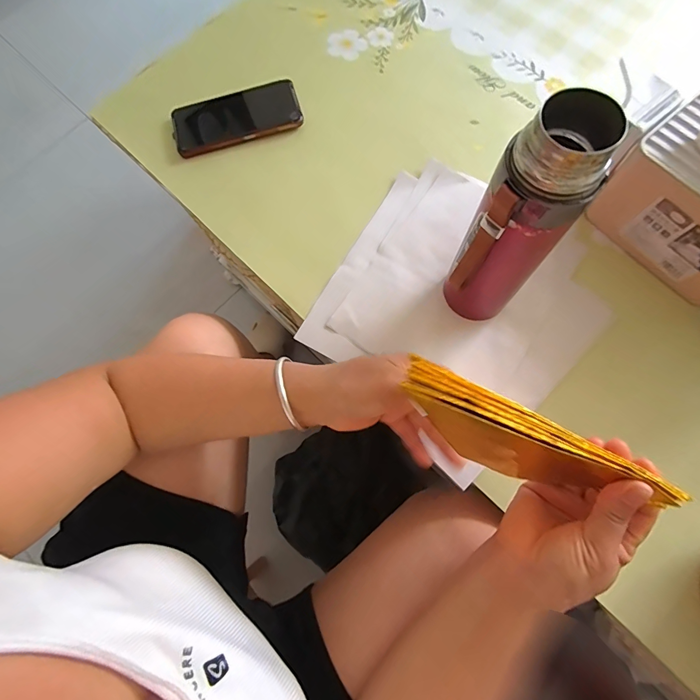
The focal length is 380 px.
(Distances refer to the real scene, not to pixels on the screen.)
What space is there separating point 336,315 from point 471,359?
0.15 meters

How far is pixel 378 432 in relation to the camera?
0.70 metres

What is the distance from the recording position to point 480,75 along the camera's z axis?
0.50m

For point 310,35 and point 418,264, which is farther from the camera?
point 310,35

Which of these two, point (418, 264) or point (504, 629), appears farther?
point (418, 264)

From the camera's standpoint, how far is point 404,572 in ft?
1.20

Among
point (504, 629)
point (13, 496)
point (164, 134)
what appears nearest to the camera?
point (13, 496)

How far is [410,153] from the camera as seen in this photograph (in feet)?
1.84

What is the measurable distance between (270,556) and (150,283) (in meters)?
0.84

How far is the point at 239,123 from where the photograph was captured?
19.85 inches

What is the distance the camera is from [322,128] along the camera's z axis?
0.51 meters

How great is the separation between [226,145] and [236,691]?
55.4 cm

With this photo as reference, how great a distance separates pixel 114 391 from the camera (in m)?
0.33

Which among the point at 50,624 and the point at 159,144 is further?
the point at 159,144

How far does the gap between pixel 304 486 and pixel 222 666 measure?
417 mm

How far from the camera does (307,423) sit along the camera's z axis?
0.32 meters

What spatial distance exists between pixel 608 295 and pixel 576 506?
24.4 cm

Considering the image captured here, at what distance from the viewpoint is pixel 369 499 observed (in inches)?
27.12

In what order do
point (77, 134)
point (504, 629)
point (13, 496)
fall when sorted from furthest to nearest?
1. point (77, 134)
2. point (504, 629)
3. point (13, 496)

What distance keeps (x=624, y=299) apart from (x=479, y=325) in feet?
0.53

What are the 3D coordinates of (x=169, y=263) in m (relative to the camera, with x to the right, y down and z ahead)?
(-0.536, -0.257, 1.119)

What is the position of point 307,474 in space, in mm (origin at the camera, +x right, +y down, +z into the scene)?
(-76, 224, 682)

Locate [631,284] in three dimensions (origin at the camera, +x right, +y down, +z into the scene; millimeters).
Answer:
(304, -71, 409)
